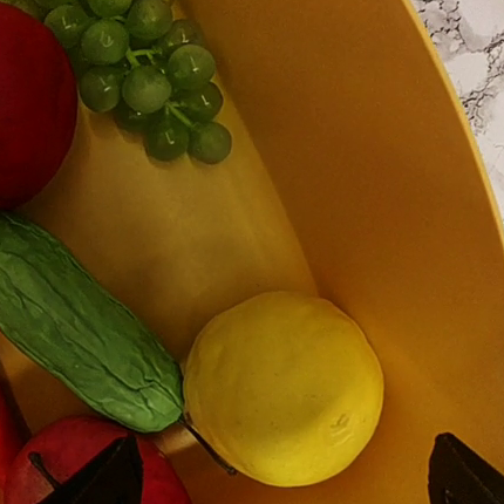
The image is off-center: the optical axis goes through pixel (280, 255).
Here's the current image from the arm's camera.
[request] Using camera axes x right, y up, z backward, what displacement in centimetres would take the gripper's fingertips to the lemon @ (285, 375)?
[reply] [0.1, 1.6, -2.6]
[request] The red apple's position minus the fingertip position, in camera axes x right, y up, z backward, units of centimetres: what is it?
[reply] [-7.8, -1.6, -2.8]
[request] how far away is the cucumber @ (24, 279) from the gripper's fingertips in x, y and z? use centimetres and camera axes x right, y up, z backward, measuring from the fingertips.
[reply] [-8.8, 4.5, -2.1]
